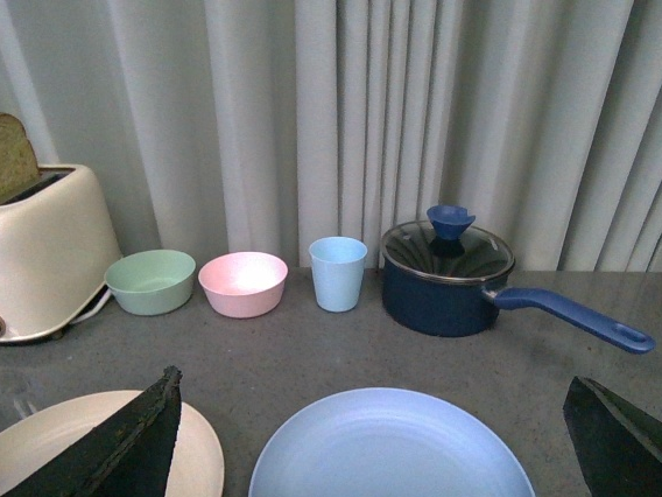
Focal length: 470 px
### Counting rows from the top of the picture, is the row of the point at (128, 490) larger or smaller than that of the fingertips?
larger

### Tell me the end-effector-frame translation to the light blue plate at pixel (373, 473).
2.8 cm to the right; 26.8 cm down; 18.8 cm forward

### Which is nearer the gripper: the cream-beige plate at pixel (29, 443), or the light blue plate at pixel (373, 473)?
light blue plate

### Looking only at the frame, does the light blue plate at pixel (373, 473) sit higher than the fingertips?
no

